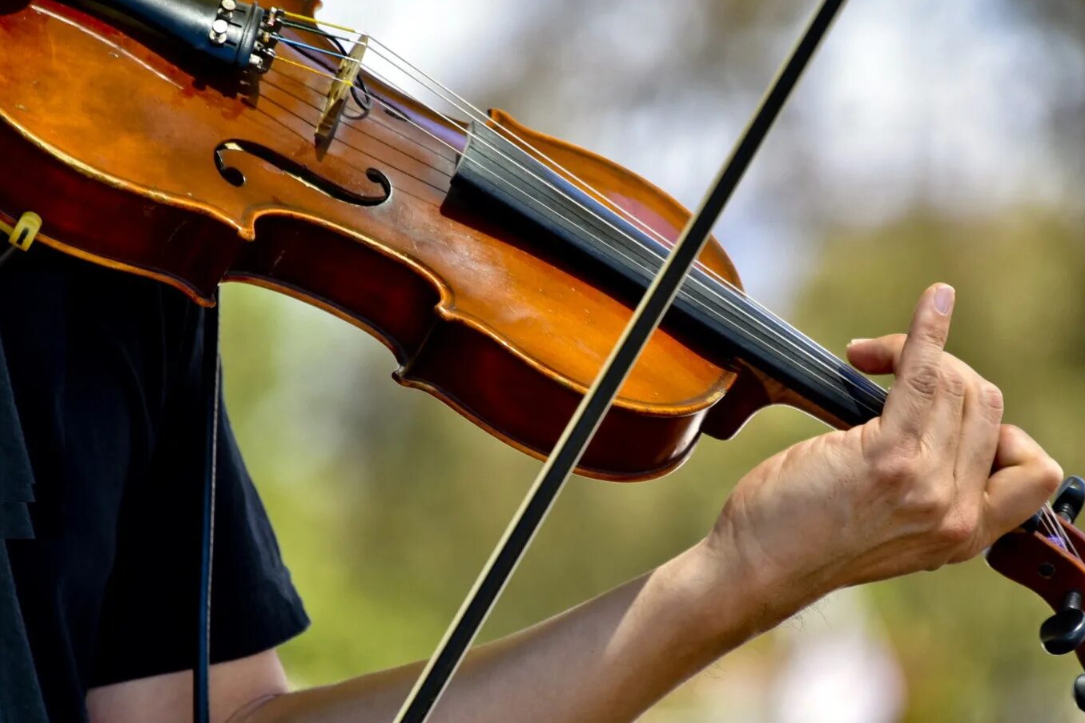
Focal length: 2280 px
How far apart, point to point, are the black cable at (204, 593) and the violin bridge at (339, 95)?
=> 18.3 cm
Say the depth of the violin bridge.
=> 81.1 cm
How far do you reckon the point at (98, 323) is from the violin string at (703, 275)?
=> 21.5 cm
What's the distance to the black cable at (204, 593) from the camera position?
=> 77.3 cm
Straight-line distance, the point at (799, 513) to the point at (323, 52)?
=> 24.7 cm
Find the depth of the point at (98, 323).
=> 75.5 cm
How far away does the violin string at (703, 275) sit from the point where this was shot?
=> 82.7 cm
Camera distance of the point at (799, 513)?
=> 72.9 cm
